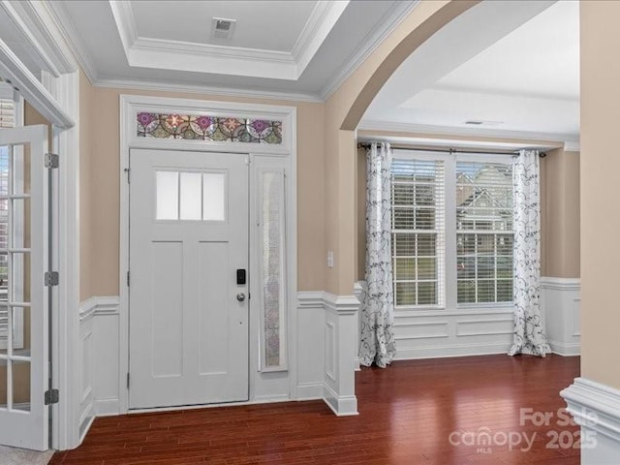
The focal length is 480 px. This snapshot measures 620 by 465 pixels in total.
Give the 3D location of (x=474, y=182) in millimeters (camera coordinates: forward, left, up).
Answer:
(5855, -2018, 613)

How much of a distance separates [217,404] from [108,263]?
4.72ft

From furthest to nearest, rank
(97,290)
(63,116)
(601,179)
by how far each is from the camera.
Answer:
(97,290) → (63,116) → (601,179)

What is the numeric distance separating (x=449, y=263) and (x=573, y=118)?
2054 millimetres

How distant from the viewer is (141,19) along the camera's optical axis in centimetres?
312

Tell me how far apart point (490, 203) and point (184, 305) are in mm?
3959

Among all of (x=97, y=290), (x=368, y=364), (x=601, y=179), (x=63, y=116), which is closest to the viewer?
(x=601, y=179)

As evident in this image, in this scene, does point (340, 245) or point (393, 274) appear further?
point (393, 274)

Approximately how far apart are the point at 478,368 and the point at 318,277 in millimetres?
2244

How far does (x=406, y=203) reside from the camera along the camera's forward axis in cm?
558

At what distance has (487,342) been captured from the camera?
229 inches

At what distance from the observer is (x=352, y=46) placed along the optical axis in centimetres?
319

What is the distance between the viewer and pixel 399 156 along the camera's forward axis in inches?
218

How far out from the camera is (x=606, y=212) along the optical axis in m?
1.44

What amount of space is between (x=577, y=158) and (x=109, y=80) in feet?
17.3

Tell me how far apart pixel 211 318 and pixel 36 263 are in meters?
1.38

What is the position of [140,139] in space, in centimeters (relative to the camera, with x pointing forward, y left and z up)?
(381, 135, 75)

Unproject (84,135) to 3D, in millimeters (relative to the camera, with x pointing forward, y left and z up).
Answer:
(3469, 1640, 709)

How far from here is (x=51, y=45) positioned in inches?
107

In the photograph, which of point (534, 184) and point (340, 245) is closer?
point (340, 245)

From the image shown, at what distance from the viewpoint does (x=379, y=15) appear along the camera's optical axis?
2770mm

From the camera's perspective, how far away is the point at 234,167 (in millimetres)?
3980

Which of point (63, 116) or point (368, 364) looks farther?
point (368, 364)
